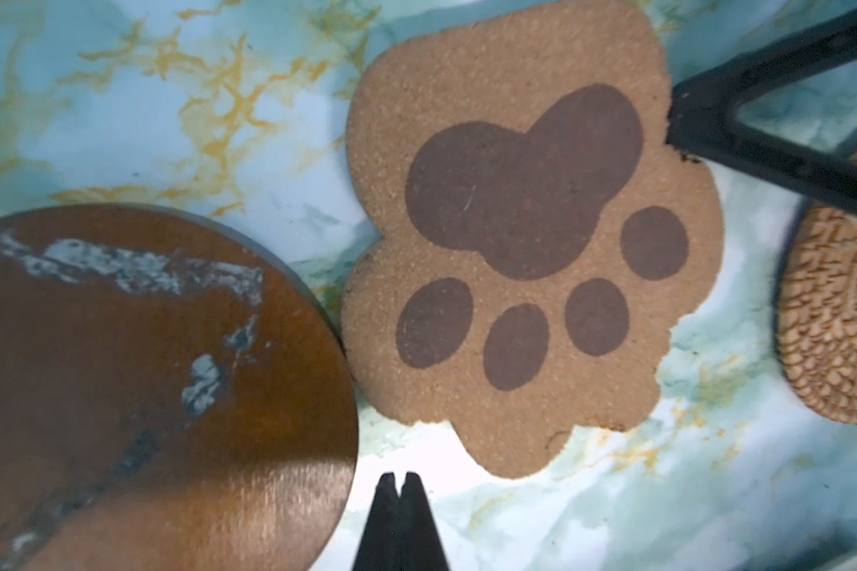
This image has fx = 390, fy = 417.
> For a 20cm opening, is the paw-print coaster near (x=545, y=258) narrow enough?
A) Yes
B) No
A)
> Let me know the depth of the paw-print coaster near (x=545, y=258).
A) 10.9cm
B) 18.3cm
A)
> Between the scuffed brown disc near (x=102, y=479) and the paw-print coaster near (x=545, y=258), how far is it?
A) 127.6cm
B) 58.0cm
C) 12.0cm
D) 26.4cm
C)
